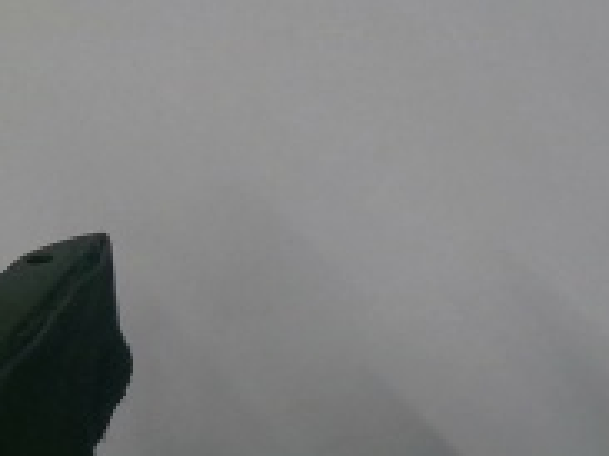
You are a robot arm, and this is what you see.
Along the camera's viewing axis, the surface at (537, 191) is 0.162 m out.
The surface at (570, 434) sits 0.130 m from the camera.
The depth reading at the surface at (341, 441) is 0.122 m.
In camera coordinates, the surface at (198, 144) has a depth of 0.151 m.
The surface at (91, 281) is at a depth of 0.084 m.
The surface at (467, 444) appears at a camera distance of 0.125 m.
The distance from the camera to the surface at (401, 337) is 0.135 m.
